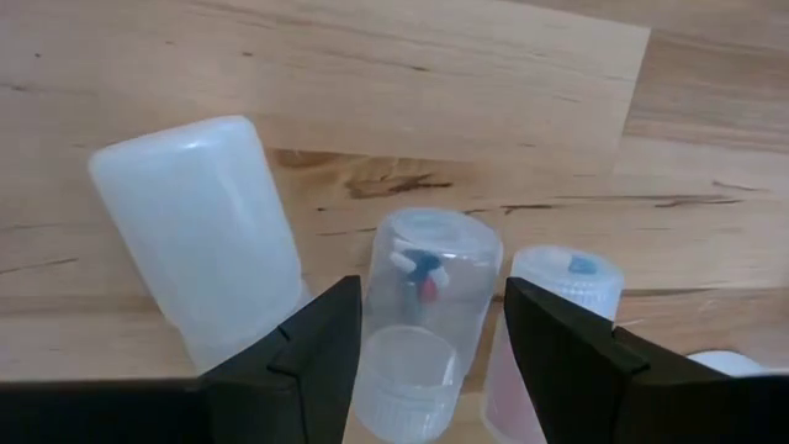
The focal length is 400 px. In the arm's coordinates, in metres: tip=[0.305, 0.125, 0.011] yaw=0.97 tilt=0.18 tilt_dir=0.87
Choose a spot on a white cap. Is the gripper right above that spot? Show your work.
White cap: at (573, 273)
Going straight down, the gripper lands at: (436, 283)
Error right in the picture ≈ 0.044 m
Error up in the picture ≈ -0.002 m
Picture right, in the arm's axes = (cos(yaw), sin(yaw)) = (cos(0.97), sin(0.97)) = (0.565, 0.825)
Picture up, in the arm's axes = (-sin(yaw), cos(yaw)) = (-0.825, 0.565)
Move = error right × picture right + error up × picture up = 0.044 × (0.565, 0.825) + (-0.002) × (-0.825, 0.565) = (0.027, 0.035) m
New position = tip + move = (0.305, 0.125) + (0.027, 0.035) = (0.332, 0.160) m
Distance to move = √(0.027² + 0.035²) = 0.044 m
Lined up (within 0.02 m)? 0.044 ≥ 0.02, so no
